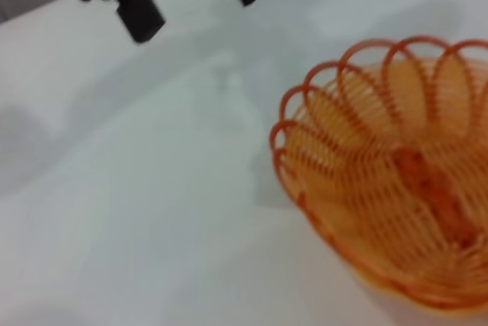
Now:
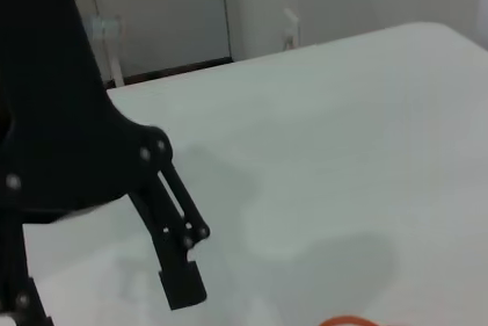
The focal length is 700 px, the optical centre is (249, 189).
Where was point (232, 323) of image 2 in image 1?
[276, 100]
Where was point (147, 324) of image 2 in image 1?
[205, 117]
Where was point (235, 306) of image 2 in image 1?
[277, 89]
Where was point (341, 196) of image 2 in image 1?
out of view
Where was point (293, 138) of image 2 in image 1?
out of view
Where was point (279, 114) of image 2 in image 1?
out of view
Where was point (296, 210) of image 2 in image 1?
[318, 12]
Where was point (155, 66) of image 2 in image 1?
out of view
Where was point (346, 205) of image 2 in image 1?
out of view
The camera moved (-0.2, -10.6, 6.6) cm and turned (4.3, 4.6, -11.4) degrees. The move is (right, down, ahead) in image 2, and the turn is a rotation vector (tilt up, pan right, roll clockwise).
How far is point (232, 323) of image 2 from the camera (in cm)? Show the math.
Same point in image 1: (276, 100)
Lens distortion: small
With the camera's turn undone = (276, 100) rotated by (-4.3, -4.6, 11.4) degrees = (232, 154)
Disparity in y = 154 − 323 = -169 px
Pixels from centre = 154 − 189 = -35 px
Depth = (focal length × move down − pixels from centre × move ahead) ÷ disparity = (700 × (-10.6) − (-35) × 6.6) ÷ (-169) = (-7420 − (-231)) ÷ (-169) = -7189 ÷ (-169) = 42.5 cm
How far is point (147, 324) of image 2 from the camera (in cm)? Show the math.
Same point in image 1: (205, 117)
Lens distortion: small
With the camera's turn undone = (205, 117) rotated by (-4.3, -4.6, 11.4) degrees = (159, 156)
Disparity in y = 156 − 324 = -168 px
Pixels from centre = 156 − 189 = -33 px
Depth = (focal length × move down − pixels from centre × move ahead) ÷ disparity = (700 × (-10.6) − (-33) × 6.6) ÷ (-168) = (-7420 − (-217.8)) ÷ (-168) = -7202.2 ÷ (-168) = 42.9 cm
